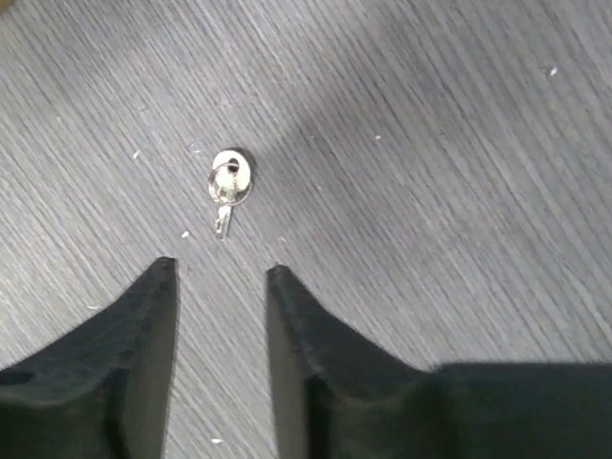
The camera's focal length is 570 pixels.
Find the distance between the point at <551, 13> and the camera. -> Roughly 16.9 cm.
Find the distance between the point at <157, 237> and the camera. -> Roughly 21.4 cm.
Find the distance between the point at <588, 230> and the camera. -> Roughly 19.0 cm.
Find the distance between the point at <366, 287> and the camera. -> Roughly 20.9 cm.
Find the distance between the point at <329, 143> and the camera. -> Roughly 19.1 cm.
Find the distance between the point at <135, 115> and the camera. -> Roughly 19.7 cm.
